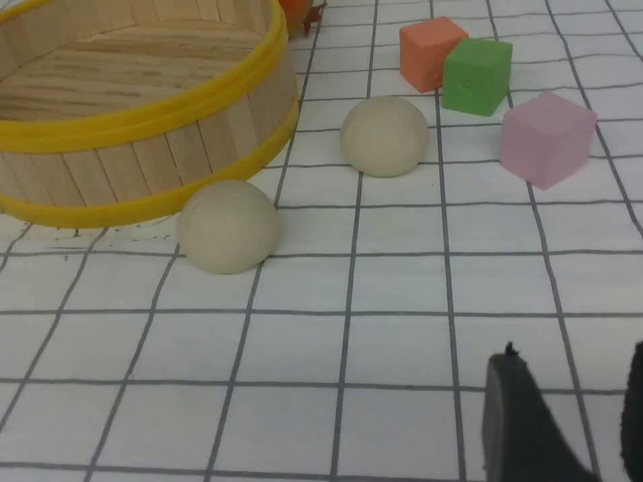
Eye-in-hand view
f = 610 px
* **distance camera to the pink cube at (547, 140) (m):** 0.316
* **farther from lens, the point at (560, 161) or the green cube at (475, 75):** green cube at (475, 75)
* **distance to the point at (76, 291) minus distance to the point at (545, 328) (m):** 0.079
